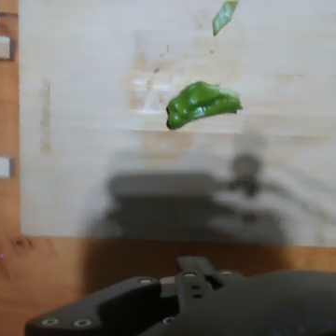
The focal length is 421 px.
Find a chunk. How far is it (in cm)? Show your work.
Location: (201, 101)
Edges: (166, 110), (233, 92)
Apparent size = sqrt((233 - 166)^2 + (110 - 92)^2) = 69 px
True size: about 6.4 cm
Distance from the camera = focal length * true size / apparent size = 421 * 6.4 / 69 = 39.0 cm
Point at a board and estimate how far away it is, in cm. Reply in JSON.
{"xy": [97, 168], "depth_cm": 42.4}
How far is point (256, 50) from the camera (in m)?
0.40
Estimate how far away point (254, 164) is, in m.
0.42
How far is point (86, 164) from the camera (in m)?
0.42
